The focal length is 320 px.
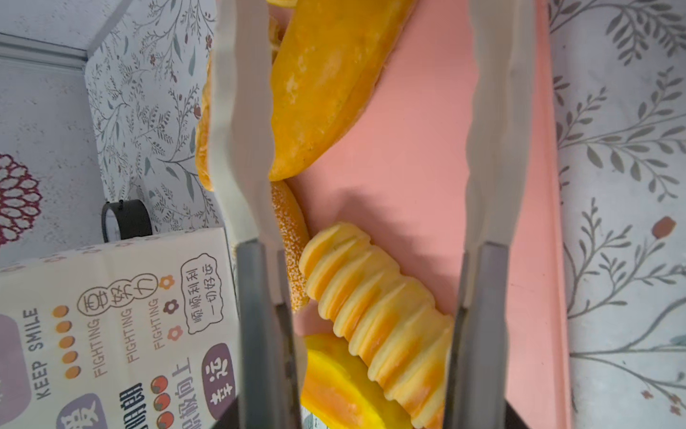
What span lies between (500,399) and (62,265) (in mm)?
326

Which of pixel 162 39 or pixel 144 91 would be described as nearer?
pixel 162 39

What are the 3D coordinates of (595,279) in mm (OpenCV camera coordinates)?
(128, 30, 151)

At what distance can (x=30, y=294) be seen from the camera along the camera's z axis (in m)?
0.258

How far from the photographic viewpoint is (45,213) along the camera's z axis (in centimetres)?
64.4

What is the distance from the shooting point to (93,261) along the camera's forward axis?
0.286 meters

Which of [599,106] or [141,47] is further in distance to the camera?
[141,47]

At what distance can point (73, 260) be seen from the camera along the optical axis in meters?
0.278

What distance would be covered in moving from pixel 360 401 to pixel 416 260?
9.3 cm

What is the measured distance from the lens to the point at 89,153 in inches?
27.26

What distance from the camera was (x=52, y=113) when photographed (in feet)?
2.145

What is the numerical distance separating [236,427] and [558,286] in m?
0.160

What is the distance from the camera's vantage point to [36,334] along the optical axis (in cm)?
25.9

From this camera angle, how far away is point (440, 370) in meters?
0.175

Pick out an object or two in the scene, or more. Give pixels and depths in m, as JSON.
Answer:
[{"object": "long loaf", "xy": [342, 46], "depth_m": 0.171}]

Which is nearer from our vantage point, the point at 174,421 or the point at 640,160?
the point at 640,160

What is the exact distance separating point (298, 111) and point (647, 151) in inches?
7.19

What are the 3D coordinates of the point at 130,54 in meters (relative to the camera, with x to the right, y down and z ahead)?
(-0.304, -0.218, 0.482)
